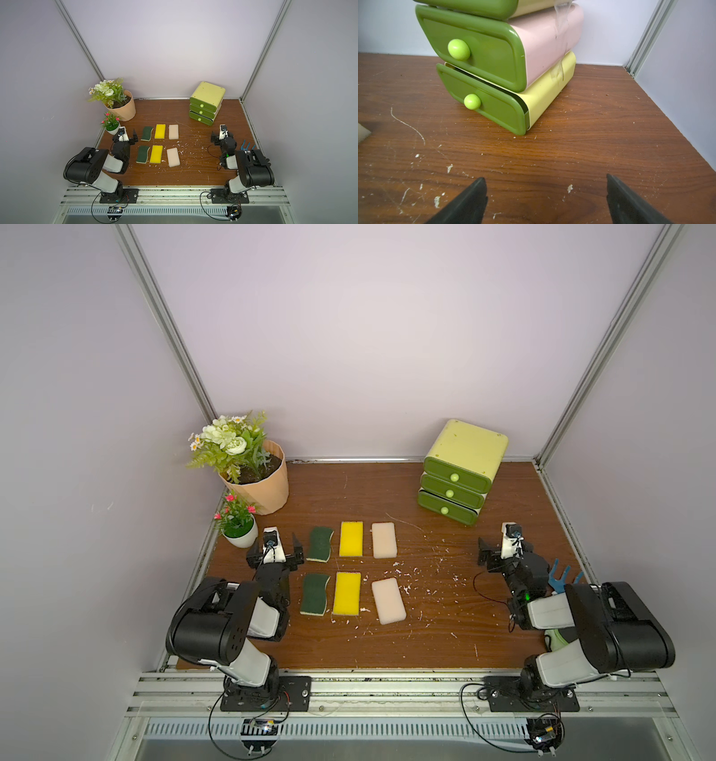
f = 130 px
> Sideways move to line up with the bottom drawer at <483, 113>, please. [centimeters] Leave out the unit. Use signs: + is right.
-10.7
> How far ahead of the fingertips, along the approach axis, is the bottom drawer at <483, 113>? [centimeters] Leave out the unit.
14.0
